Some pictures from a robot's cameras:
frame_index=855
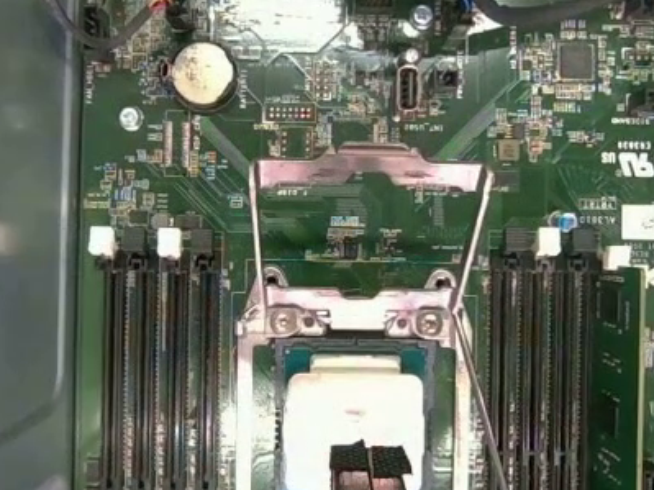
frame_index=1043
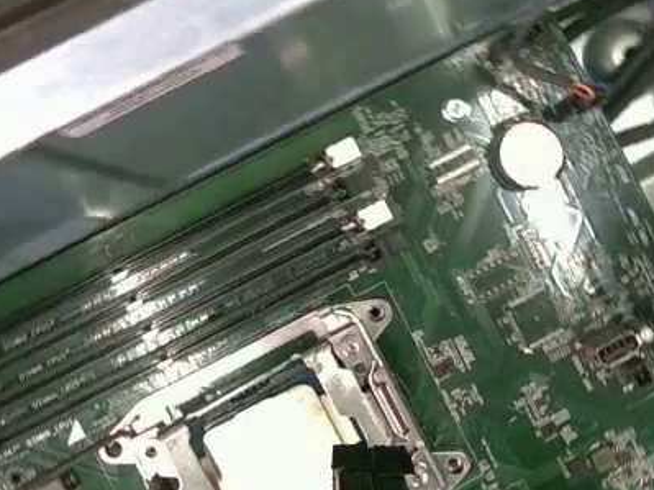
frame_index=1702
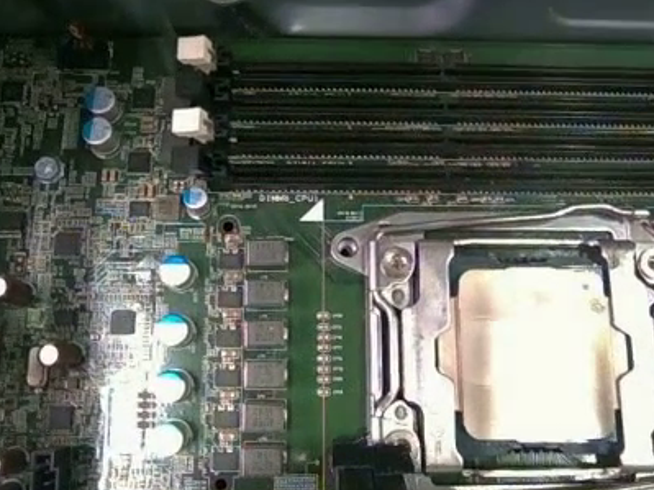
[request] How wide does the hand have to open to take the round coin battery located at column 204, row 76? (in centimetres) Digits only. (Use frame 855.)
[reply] 2.4
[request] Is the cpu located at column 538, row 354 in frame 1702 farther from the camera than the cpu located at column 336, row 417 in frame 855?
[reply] no
